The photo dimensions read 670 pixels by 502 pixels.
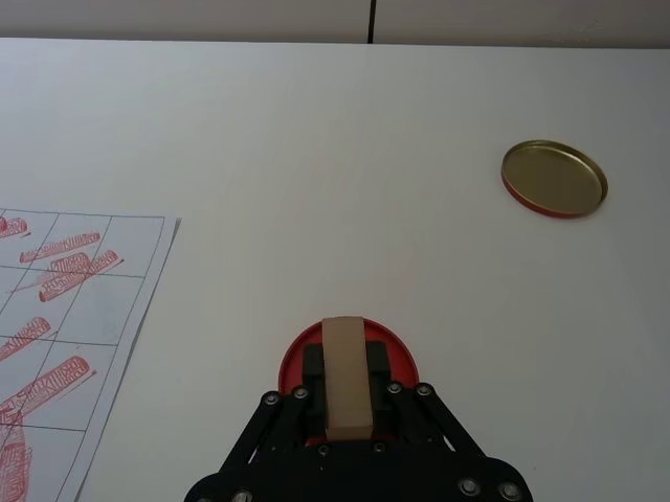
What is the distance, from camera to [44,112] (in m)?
0.34

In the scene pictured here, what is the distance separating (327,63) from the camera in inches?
14.75

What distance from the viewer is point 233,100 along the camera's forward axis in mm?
353

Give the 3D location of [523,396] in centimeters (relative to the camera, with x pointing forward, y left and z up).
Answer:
(22.3, -10.2, -8.0)

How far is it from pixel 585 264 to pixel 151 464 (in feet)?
0.94

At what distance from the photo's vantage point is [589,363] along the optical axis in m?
0.23

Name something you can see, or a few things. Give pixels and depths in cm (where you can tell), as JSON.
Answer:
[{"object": "gold round lid", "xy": [555, 177]}, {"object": "white table", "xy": [313, 157], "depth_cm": 32.6}]

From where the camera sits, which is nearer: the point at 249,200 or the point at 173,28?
the point at 249,200

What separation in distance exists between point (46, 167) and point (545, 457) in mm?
390

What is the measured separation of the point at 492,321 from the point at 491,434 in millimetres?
65

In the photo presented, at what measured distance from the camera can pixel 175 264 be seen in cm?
26.4

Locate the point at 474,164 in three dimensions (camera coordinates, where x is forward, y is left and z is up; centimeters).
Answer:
(32.7, -10.9, 6.9)

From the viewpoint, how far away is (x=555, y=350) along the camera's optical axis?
0.24m

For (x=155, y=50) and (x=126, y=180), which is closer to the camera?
(x=126, y=180)

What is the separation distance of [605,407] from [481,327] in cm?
7.6

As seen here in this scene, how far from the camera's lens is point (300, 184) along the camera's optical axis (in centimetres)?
31.0

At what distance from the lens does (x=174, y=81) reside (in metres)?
0.36

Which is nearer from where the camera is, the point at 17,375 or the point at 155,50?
the point at 17,375
